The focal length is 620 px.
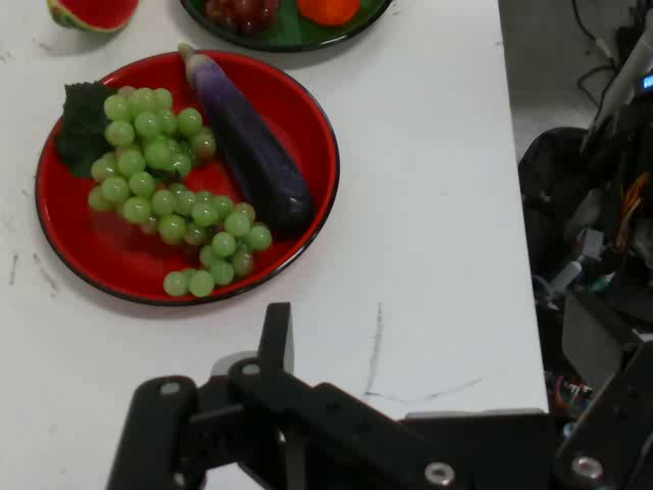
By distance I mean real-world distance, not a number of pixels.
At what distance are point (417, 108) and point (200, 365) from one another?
0.304 metres

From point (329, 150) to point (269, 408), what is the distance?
0.398m

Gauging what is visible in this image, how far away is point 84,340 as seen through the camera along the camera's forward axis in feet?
1.542

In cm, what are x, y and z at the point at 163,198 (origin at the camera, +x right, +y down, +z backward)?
(-12.4, -3.5, -47.0)

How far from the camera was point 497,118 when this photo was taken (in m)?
0.572

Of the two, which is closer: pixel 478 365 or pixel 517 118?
pixel 478 365

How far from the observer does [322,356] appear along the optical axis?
0.467 meters

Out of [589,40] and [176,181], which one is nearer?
[176,181]

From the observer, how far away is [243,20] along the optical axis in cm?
58.3

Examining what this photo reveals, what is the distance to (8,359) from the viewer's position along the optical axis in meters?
0.463

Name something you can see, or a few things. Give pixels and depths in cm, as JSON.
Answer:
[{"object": "red plate", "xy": [305, 121], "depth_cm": 53.1}, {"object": "eggplant", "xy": [250, 142], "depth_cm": 49.8}, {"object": "green grapes", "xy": [163, 184], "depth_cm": 50.2}]

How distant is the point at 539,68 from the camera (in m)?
1.468

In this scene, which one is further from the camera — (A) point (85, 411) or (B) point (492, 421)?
(A) point (85, 411)

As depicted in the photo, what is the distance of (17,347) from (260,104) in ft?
0.920

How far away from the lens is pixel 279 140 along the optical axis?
546mm

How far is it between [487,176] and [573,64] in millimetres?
1096

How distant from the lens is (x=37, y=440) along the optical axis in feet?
1.435

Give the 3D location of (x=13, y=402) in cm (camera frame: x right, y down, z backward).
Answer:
(-22.6, 11.5, -44.9)
